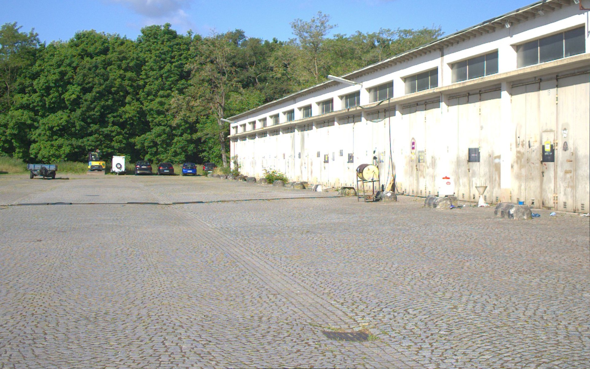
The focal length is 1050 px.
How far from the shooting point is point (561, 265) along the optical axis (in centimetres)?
1482

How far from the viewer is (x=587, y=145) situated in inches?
1064

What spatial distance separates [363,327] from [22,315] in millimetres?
3345

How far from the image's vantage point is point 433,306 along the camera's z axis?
11.3 meters

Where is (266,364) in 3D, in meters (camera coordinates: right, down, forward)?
(-0.20, 1.38, 7.95)

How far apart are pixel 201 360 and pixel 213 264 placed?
776 cm

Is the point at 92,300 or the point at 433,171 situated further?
the point at 433,171

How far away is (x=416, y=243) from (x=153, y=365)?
11.6 m

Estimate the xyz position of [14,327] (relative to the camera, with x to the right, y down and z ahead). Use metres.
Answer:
(-2.53, 1.32, 9.56)

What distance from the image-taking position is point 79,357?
8057mm

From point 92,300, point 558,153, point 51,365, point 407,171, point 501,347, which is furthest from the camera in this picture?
point 407,171

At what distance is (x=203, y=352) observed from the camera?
846 centimetres

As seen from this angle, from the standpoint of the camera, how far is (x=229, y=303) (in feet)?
38.0

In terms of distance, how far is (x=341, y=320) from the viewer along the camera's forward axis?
10654 mm

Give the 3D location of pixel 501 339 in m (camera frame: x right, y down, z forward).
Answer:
(1.85, 1.40, 9.34)

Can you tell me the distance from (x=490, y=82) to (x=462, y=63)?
370 cm

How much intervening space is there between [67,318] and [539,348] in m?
4.43

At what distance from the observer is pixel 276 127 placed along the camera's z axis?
7929 cm

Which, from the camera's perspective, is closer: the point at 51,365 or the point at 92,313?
the point at 51,365

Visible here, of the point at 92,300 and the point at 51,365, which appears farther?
the point at 92,300

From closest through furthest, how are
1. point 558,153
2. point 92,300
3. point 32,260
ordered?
1. point 92,300
2. point 32,260
3. point 558,153

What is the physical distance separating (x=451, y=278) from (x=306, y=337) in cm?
467

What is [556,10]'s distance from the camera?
2850 cm
